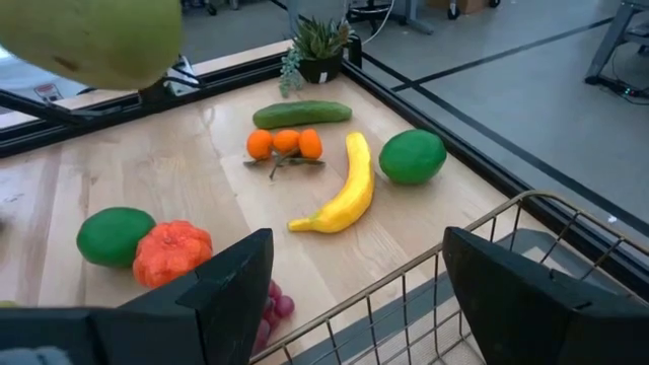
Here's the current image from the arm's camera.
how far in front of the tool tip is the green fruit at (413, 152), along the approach Around 0.287 metres.
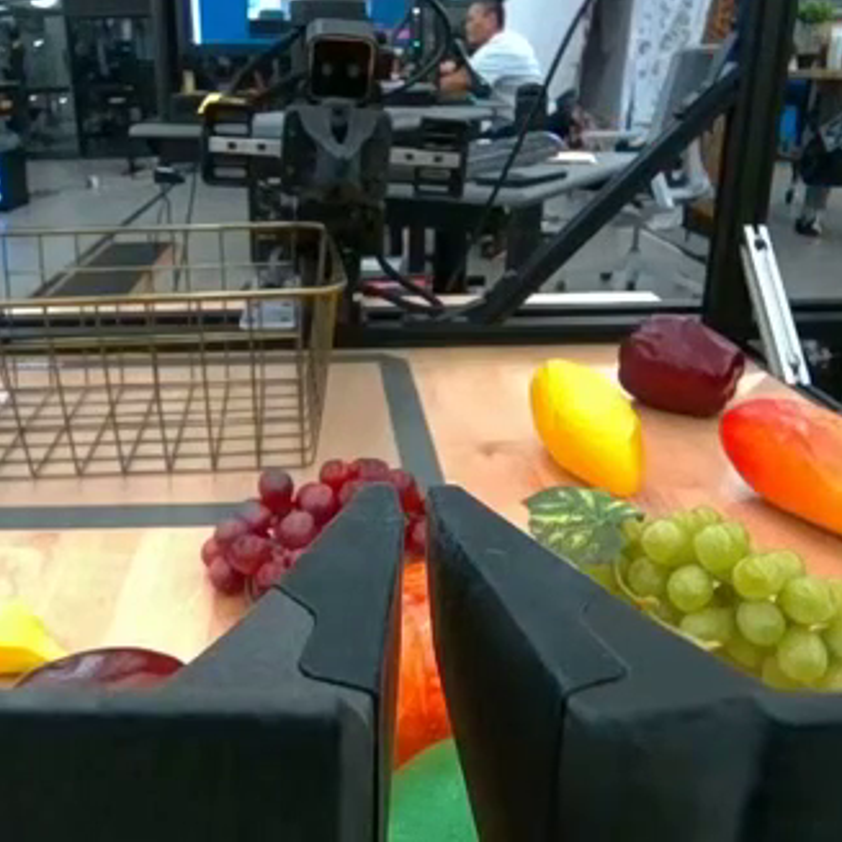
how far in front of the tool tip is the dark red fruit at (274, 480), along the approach Around 0.280 metres.
